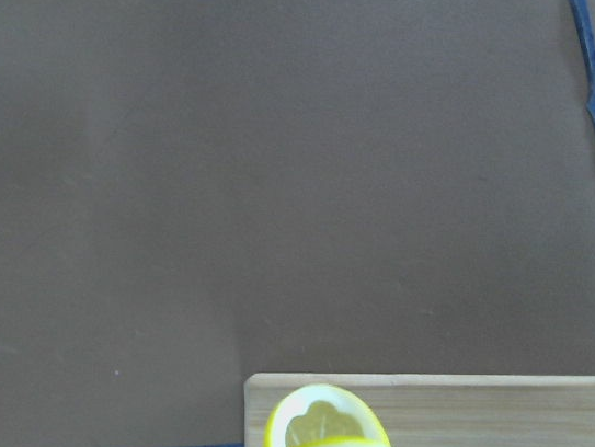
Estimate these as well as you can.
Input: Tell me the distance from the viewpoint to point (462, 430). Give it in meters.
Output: I'd estimate 0.208 m.
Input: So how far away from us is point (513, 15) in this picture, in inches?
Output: The camera is 9.7 in from point (513, 15).
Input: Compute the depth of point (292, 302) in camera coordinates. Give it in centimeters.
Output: The camera is 24.2 cm from point (292, 302).
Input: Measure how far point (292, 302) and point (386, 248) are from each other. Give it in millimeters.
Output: It comes to 52 mm.
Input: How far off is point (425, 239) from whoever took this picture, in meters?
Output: Looks like 0.238 m.
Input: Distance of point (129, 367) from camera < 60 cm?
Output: yes
